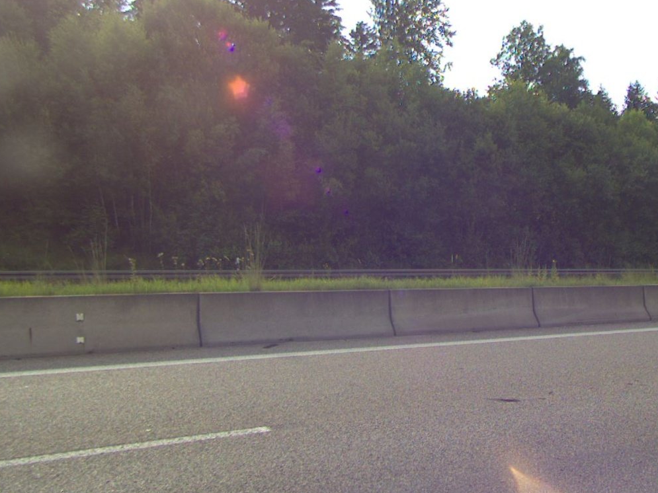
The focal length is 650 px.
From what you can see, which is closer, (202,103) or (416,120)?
(202,103)

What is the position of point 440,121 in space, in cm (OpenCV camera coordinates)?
(684, -737, 3943)

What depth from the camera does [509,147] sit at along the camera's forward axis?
41.1m

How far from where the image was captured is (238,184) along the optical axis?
3366 cm

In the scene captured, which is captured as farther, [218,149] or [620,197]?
[620,197]

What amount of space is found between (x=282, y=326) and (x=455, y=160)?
2847 centimetres

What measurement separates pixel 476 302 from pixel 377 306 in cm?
229

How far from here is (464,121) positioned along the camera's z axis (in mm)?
38953

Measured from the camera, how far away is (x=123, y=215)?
3470 centimetres

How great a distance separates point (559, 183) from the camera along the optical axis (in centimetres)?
4210

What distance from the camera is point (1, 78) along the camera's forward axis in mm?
28652

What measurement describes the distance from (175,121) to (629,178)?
37.3 metres

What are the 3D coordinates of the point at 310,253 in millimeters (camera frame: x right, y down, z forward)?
(-944, 343, 34966)

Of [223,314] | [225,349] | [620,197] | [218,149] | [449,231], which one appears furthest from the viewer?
[620,197]

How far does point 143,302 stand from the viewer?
32.9 feet

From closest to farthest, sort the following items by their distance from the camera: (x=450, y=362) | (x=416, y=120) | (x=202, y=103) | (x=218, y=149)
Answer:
(x=450, y=362)
(x=218, y=149)
(x=202, y=103)
(x=416, y=120)

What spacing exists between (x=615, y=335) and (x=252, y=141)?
2524 cm

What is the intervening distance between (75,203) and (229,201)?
7976mm

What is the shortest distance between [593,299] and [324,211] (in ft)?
72.5

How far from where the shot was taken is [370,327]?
1152 cm

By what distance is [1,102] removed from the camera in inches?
1103

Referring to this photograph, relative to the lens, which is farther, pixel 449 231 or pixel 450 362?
pixel 449 231

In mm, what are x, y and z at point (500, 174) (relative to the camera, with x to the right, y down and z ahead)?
(10675, -4322, 39740)
